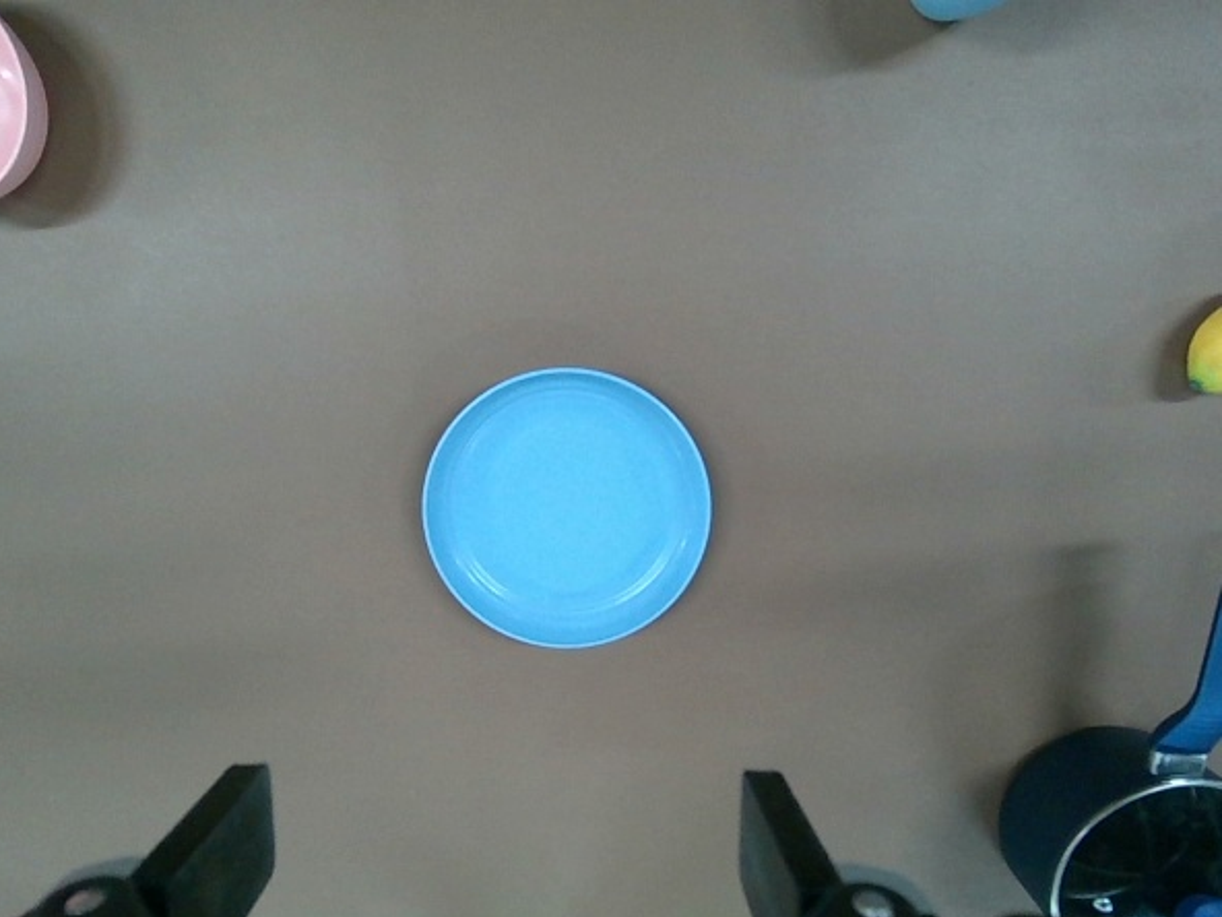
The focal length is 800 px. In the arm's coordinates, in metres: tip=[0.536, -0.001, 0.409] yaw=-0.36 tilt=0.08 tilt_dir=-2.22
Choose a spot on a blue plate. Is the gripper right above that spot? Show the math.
Blue plate: at (566, 507)
Spot straight below the gripper: (558, 471)
Offset right in the picture ~ 0.005 m
Offset up in the picture ~ -0.026 m
Picture right, in the arm's axes = (cos(yaw), sin(yaw)) = (cos(-0.36), sin(-0.36)) = (0.936, -0.352)
Picture up, in the arm's axes = (-sin(yaw), cos(yaw)) = (0.352, 0.936)
Move = offset right * picture right + offset up * picture up = 0.005 * (0.936, -0.352) + (-0.026) * (0.352, 0.936) = (-0.004, -0.026) m
Goal = tip + move = (0.536, -0.001) + (-0.004, -0.026) = (0.532, -0.027) m
Distance to move = sqrt((-0.004)**2 + (-0.026)**2) = 0.026 m
Lined up (within 0.02 m)? 0.026 >= 0.02, so no
